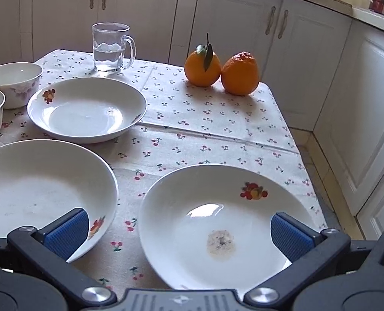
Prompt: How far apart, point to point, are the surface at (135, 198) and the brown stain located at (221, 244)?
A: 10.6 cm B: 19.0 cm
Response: A: 10.6 cm

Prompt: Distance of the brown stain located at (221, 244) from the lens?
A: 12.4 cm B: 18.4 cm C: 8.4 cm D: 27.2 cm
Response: D: 27.2 cm

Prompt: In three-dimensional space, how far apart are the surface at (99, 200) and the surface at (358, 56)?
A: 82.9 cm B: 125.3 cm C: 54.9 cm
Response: B: 125.3 cm

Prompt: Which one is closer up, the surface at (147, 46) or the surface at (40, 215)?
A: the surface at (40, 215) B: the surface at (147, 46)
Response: A: the surface at (40, 215)

